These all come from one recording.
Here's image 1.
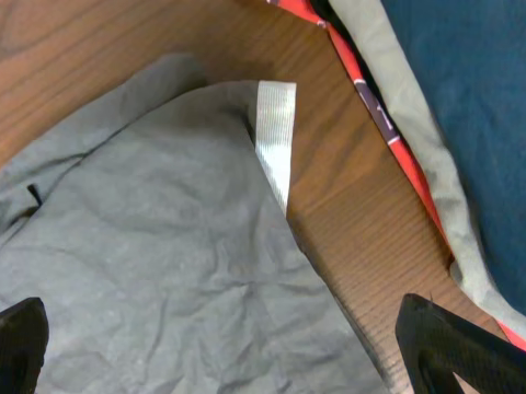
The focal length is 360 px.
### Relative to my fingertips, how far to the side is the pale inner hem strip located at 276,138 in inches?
Right 1.3in.

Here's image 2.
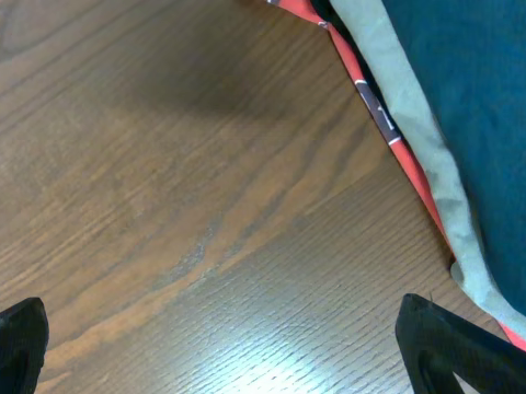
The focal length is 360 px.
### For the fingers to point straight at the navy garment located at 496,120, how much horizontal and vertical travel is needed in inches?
Right 5.9in, up 1.1in.

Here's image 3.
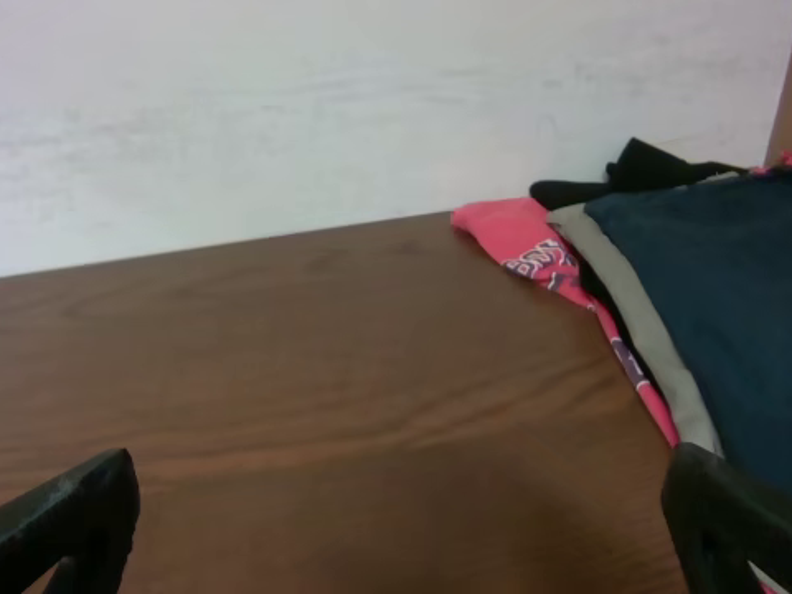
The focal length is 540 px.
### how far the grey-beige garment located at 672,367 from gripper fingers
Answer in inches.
10.7in.

